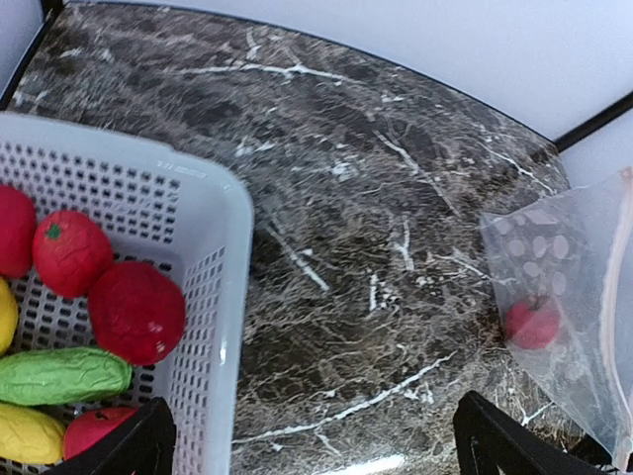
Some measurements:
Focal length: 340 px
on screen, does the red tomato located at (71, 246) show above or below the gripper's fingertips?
The red tomato located at (71, 246) appears above the gripper's fingertips in the photo.
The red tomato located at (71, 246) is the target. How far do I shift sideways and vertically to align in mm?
You'd go 162 millimeters left and 5 millimeters up.
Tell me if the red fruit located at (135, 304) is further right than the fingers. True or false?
false
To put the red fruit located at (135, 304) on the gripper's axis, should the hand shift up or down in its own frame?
Move the gripper down.
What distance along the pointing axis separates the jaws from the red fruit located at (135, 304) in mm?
The red fruit located at (135, 304): 93 millimeters.
